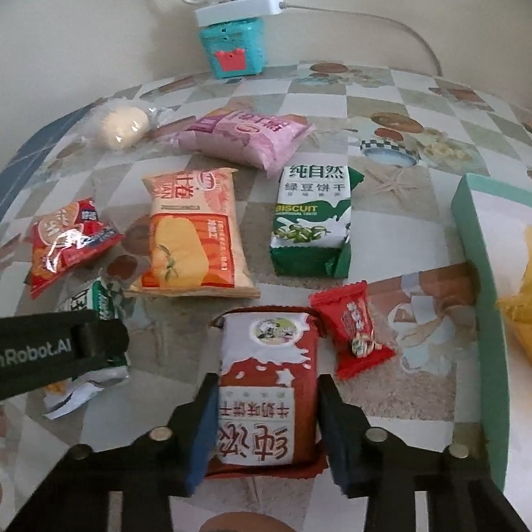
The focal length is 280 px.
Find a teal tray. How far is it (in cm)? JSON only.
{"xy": [484, 276], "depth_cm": 11.5}
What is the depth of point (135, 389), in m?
0.14
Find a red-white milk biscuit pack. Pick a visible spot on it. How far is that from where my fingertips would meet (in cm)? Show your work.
Where the fingertips would meet: at (267, 384), depth ≈ 12.9 cm
Red-white milk biscuit pack: at (267, 387), depth ≈ 10.6 cm
Forward = object depth - fingertip depth = 10.6 - 12.9 = -2.3 cm
Right of the fingertips ≈ 0.0 cm
Down from the fingertips ≈ -0.5 cm
Straight-line distance = sqrt(forward^2 + right^2 + down^2) = sqrt((-2.3)^2 + 0.0^2 + (-0.5)^2) = 2.4 cm
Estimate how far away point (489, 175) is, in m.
0.17
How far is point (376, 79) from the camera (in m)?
0.26
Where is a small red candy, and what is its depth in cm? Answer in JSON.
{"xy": [357, 336], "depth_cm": 12.1}
